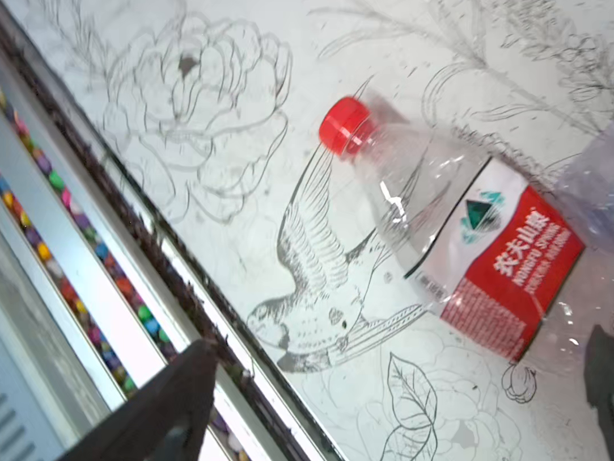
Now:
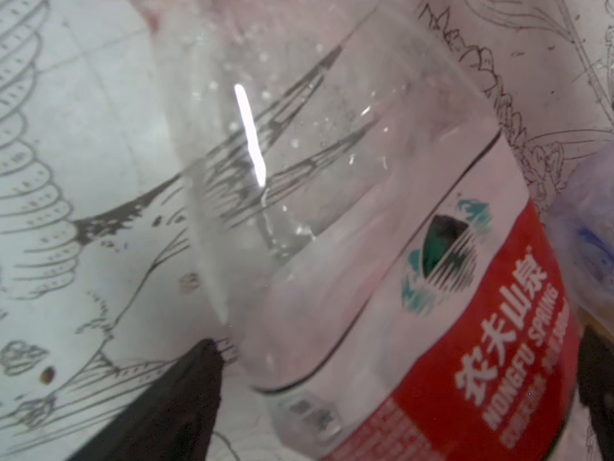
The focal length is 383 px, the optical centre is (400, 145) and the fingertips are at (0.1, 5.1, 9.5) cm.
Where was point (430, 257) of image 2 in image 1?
[474, 220]
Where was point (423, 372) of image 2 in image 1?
[477, 265]
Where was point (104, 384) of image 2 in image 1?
[363, 331]
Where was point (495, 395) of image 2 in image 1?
[518, 271]
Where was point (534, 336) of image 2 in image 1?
[539, 244]
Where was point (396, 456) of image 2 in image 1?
[473, 303]
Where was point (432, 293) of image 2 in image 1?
[477, 235]
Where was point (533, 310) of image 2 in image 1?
[540, 235]
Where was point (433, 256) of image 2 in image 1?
[476, 220]
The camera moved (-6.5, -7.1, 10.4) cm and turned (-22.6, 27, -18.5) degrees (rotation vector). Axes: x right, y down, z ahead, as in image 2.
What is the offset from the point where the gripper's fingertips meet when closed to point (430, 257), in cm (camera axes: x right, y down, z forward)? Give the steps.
Match in image 1: (474, 220)
Lens distortion: small
With the camera's turn undone = (474, 220) rotated by (22.6, -27, 18.5) degrees = (287, 56)
Shift in y = 56 - 257 = -201 px
Pixels from centre = 56 - 145 = -89 px
Depth = (focal length * move down - pixels from centre * move ahead) / shift = (383 * (-7.1) - (-89) * 10.4) / (-201) = (-2719.3 - (-925.6)) / (-201) = -1793.7 / (-201) = 8.9 cm
Right of the camera ~ 0.7 cm
Down from the camera ~ 2.4 cm
Offset = (right, down, depth) - fingertips = (0.7, 2.4, 8.9) - (0.1, 5.1, 9.5) = (0.6, -2.7, -0.6) cm
If I closed now, would that point be between the fingertips? no
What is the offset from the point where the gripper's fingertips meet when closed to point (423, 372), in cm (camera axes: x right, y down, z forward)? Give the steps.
Match in image 1: (477, 265)
Lens distortion: small
With the camera's turn undone = (477, 265) rotated by (22.6, -27, 18.5) degrees = (277, 99)
Shift in y = 99 - 372 = -273 px
Pixels from centre = 99 - 145 = -46 px
Depth = (focal length * move down - pixels from centre * move ahead) / shift = (383 * (-7.1) - (-46) * 10.4) / (-273) = (-2719.3 - (-478.4)) / (-273) = -2240.9 / (-273) = 8.2 cm
Right of the camera ~ 0.5 cm
Down from the camera ~ 4.5 cm
Offset = (right, down, depth) - fingertips = (0.5, 4.5, 8.2) - (0.1, 5.1, 9.5) = (0.4, -0.6, -1.3) cm
If I closed now, would that point be between the fingertips? maybe
